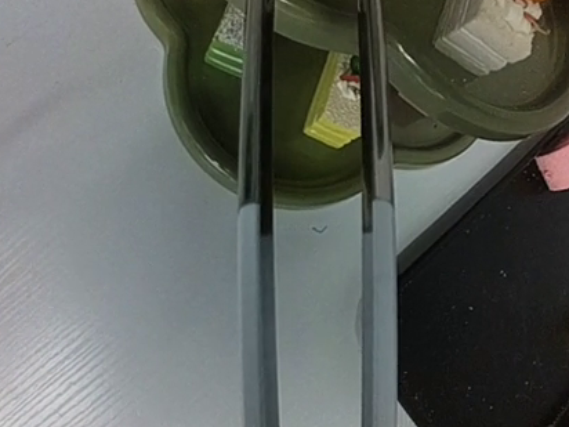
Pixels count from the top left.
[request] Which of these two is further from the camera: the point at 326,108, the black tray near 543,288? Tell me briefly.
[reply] The black tray near 543,288, I'd say.
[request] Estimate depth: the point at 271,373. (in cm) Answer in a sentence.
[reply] The point at 271,373 sits about 7.7 cm away.
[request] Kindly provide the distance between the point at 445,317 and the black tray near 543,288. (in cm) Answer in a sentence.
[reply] They're about 11.0 cm apart.
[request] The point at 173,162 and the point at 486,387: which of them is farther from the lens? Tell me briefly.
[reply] Probably the point at 486,387.
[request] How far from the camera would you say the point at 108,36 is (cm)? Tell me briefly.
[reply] 26.7 cm.
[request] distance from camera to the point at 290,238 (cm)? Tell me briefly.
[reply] 29.1 cm or so.
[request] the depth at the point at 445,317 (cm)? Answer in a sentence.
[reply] The camera is 32.1 cm from the point at 445,317.
